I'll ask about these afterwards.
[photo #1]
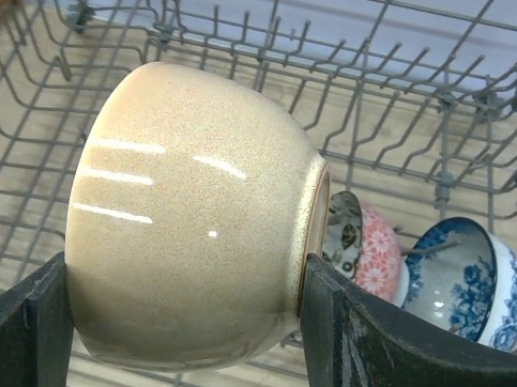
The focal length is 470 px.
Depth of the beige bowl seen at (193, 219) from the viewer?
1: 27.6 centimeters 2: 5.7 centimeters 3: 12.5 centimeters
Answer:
3
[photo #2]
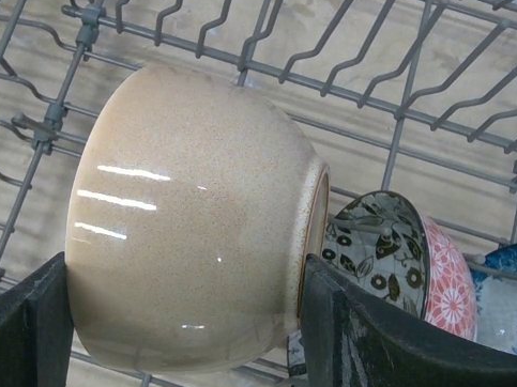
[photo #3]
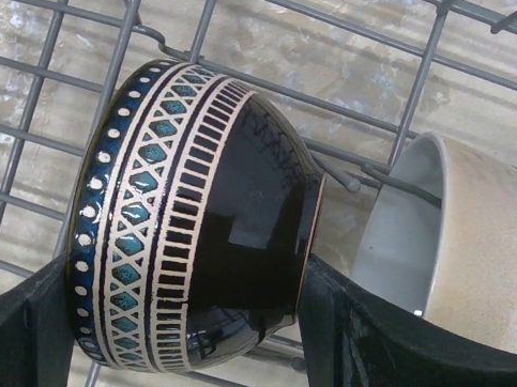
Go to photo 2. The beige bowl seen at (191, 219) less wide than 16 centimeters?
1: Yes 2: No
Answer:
1
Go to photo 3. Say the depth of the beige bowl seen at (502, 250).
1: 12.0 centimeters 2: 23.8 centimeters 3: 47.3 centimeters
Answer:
1
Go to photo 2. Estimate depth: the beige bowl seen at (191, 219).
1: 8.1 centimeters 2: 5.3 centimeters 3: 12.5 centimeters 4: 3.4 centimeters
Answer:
3
